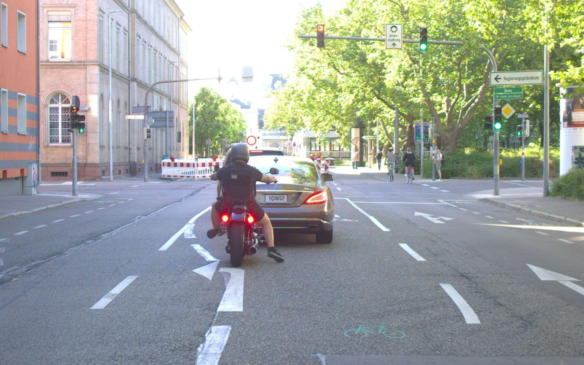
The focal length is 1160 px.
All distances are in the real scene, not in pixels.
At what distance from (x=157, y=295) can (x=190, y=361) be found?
13.0 feet

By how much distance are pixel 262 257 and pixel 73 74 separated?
4561cm

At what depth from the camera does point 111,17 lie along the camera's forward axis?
6086 centimetres

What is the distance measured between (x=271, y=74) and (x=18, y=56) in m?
26.3

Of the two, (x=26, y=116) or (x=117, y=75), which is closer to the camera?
(x=26, y=116)

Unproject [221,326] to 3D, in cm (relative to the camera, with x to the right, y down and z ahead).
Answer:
(-62, 125, 1014)

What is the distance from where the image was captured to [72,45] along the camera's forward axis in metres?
58.9

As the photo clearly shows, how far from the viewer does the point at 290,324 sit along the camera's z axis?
33.8 ft

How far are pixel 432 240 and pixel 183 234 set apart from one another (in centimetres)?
454

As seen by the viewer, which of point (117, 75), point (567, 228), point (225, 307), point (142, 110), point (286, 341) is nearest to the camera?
point (286, 341)

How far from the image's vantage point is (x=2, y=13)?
1383 inches

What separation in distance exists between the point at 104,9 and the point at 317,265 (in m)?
45.2

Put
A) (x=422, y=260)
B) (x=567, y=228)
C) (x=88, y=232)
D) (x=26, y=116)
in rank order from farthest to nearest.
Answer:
1. (x=26, y=116)
2. (x=567, y=228)
3. (x=88, y=232)
4. (x=422, y=260)

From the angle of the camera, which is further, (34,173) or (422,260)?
(34,173)

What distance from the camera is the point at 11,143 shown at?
36.2 metres

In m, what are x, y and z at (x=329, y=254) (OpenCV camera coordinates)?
(0.55, 1.07, 17.21)

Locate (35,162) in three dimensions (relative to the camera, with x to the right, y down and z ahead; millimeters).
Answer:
(-8788, -673, 39578)

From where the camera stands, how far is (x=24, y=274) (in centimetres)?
1496

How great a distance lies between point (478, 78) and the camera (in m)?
66.1

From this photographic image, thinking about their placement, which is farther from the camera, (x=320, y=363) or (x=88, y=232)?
(x=88, y=232)

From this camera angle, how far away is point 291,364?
328 inches

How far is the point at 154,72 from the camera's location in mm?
75241

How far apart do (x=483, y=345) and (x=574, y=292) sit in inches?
160
